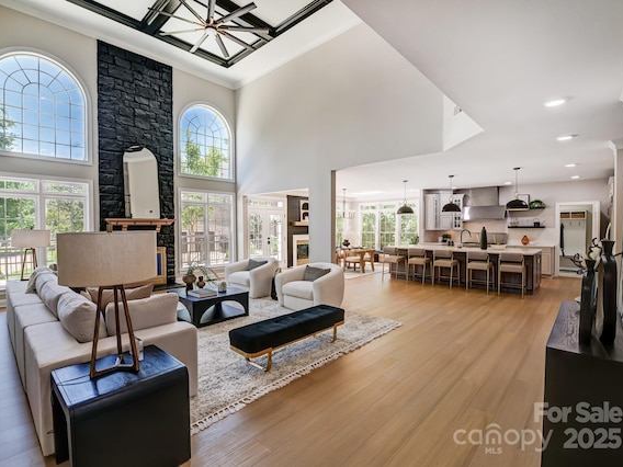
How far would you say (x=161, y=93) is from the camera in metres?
7.47

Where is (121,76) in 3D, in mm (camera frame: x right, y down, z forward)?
(-4259, -3517, 6808)

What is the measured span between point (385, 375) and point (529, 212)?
28.2ft

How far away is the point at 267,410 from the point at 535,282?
6822 millimetres

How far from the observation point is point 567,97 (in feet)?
10.3

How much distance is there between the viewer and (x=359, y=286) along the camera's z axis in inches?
285

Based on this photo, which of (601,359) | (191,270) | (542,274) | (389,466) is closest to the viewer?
(601,359)

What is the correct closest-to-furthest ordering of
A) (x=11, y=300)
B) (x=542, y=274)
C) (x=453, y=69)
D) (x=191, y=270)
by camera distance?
(x=453, y=69), (x=11, y=300), (x=191, y=270), (x=542, y=274)

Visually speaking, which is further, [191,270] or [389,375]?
[191,270]

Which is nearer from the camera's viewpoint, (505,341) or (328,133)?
(505,341)

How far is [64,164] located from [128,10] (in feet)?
10.7

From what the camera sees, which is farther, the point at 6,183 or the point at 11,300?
the point at 6,183

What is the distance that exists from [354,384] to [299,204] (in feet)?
26.1

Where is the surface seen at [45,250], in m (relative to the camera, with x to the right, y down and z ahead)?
(-5.10, 0.33, 5.77)

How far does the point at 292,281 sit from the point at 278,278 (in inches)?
9.7

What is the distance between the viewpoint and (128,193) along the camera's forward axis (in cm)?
677

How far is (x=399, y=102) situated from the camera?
19.2ft

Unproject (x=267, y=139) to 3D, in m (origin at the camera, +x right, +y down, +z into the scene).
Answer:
(-1.18, -2.46, 8.19)

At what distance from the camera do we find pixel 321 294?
15.0 ft

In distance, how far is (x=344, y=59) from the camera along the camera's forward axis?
662 centimetres

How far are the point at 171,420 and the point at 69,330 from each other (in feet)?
3.36

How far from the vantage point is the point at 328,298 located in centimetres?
466

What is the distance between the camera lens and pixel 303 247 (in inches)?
411
